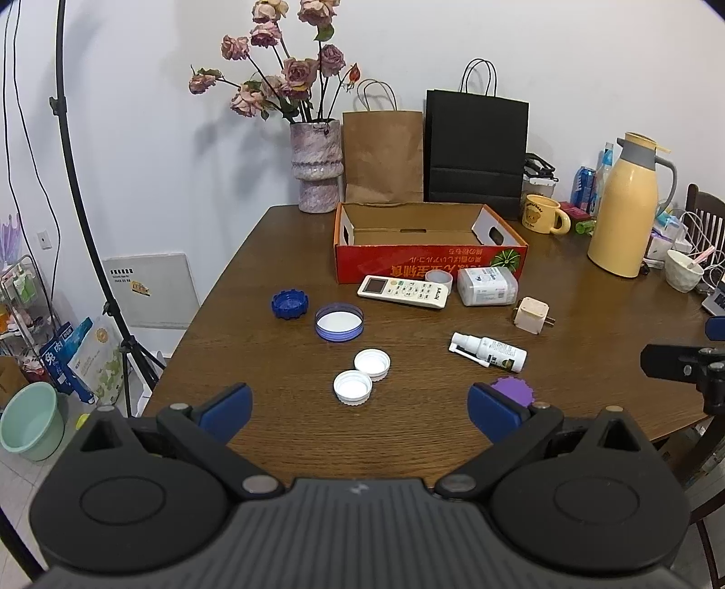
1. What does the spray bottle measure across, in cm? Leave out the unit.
3.7
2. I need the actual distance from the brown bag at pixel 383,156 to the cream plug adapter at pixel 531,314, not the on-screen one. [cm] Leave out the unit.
56.8
